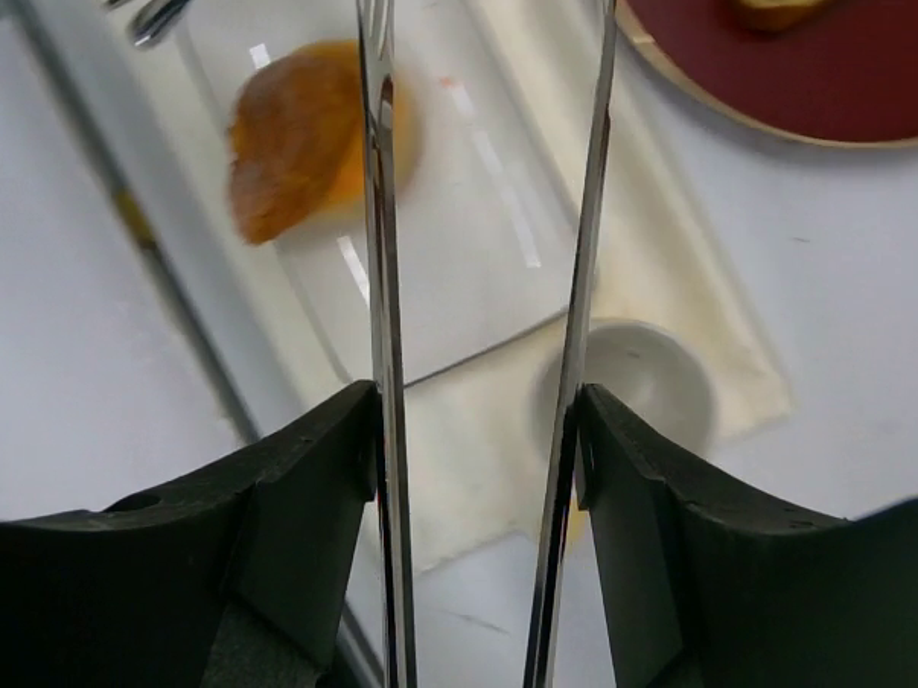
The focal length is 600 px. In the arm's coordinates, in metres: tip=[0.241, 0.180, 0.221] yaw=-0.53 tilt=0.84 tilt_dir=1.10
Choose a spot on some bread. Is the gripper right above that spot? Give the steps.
Bread: pixel (296, 131)
Where the gripper would land: (516, 341)
Offset right in the picture: about -0.104 m
Offset up in the picture: about 0.104 m
Picture right, in the arm's axes = (cos(yaw), sin(yaw)) = (cos(-0.53), sin(-0.53)) = (0.863, -0.506)
Picture up, in the arm's axes = (-sin(yaw), cos(yaw)) = (0.506, 0.863)
Move = offset right * picture right + offset up * picture up = -0.104 * (0.863, -0.506) + 0.104 * (0.506, 0.863) = (-0.037, 0.142) m
Goal = tip + move = (0.241, 0.180) + (-0.037, 0.142) = (0.204, 0.322) m
Distance to move = sqrt((-0.037)^2 + 0.142^2) = 0.147 m
Lined up (within 0.02 m)? 0.147 >= 0.02, so no
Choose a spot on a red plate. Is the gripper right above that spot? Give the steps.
Red plate: pixel (877, 70)
Where the gripper would land: (516, 341)
Offset right in the picture: about 0.196 m
Offset up in the picture: about 0.148 m
Picture right, in the arm's axes = (cos(yaw), sin(yaw)) = (cos(-0.53), sin(-0.53)) = (0.863, -0.506)
Picture up, in the arm's axes = (-sin(yaw), cos(yaw)) = (0.506, 0.863)
Move = offset right * picture right + offset up * picture up = 0.196 * (0.863, -0.506) + 0.148 * (0.506, 0.863) = (0.244, 0.029) m
Goal = tip + move = (0.241, 0.180) + (0.244, 0.029) = (0.485, 0.209) m
Distance to move = sqrt(0.244^2 + 0.029^2) = 0.246 m
Lined up (within 0.02 m)? 0.246 >= 0.02, so no
